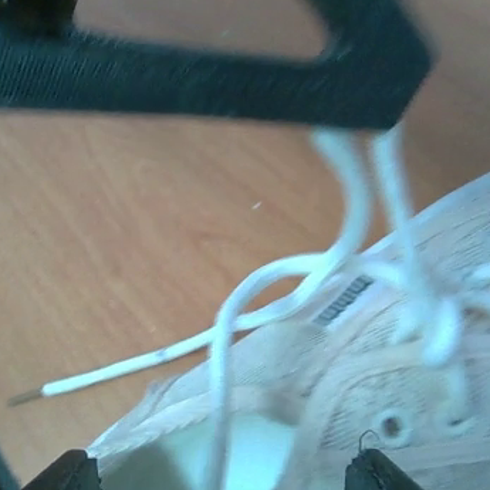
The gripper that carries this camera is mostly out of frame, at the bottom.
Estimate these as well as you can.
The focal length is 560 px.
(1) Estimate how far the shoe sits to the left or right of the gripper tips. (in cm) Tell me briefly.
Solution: For the shoe: 6.4 centimetres to the right.
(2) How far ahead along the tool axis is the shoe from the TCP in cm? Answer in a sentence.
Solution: That'd be 4.3 centimetres.
